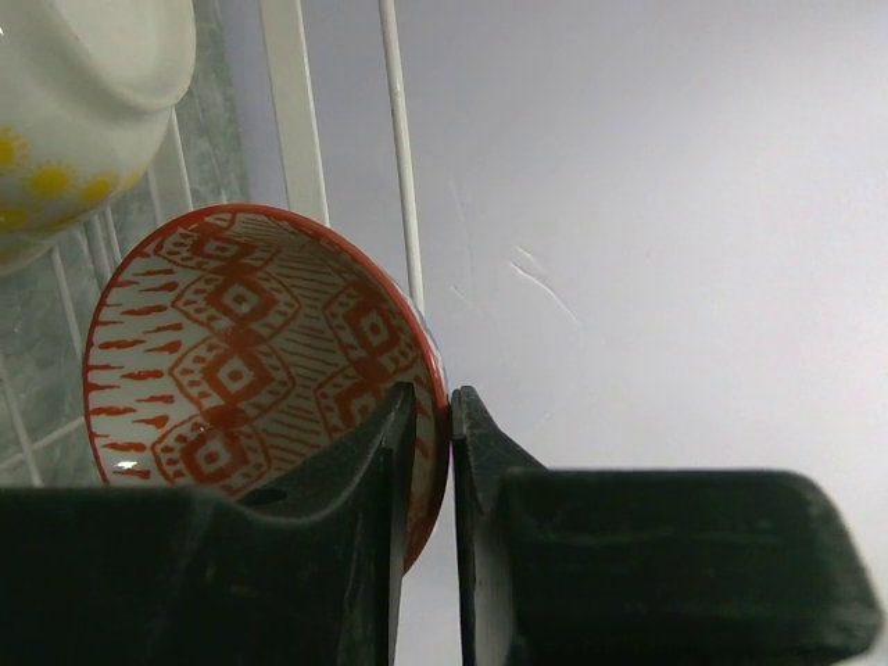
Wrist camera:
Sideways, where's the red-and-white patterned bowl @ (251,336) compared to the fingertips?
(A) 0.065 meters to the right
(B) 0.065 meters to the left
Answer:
B
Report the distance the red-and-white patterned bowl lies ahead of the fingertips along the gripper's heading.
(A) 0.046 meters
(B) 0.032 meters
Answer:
B
